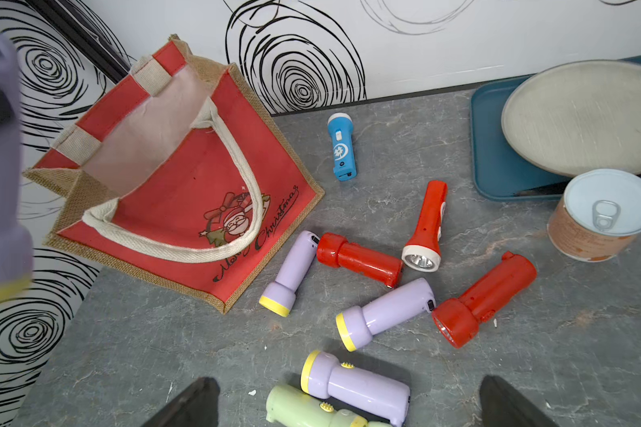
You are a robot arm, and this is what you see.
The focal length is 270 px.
Compute the displacement from the fingertips to the white lid @ x=618, y=187 in the end-effector frame. Round it.
Answer: right 0.27 metres, then up 0.01 metres, then forward 0.21 metres
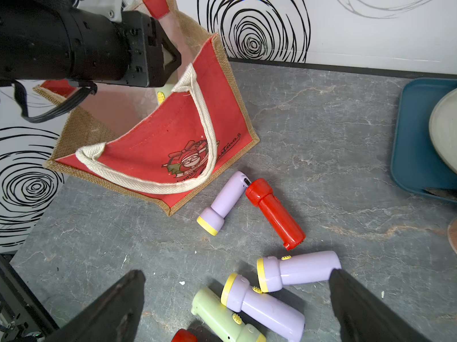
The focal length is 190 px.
Compute the displacement from the fingertips to the lilac flashlight @ x=242, y=297 in the end-effector frame. Round it.
Answer: right 0.01 metres, then down 0.20 metres, then forward 0.11 metres
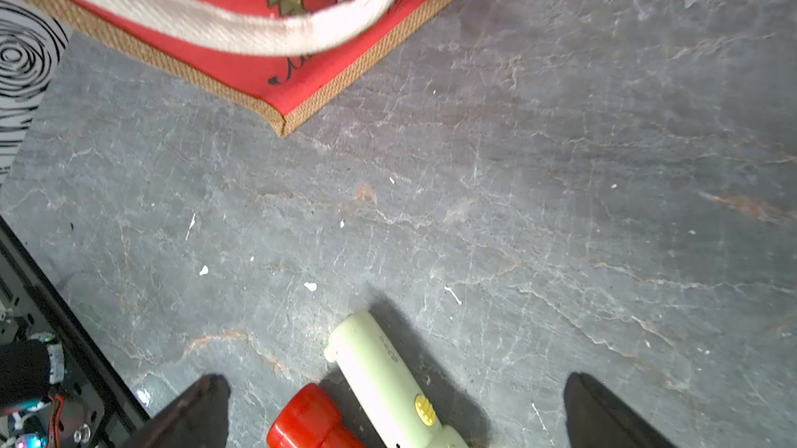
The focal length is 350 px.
Compute the displacement from the fingertips to the red flashlight @ x=309, y=438 in the end-effector frame. Round it.
Answer: left 0.06 metres, then down 0.15 metres, then forward 0.07 metres
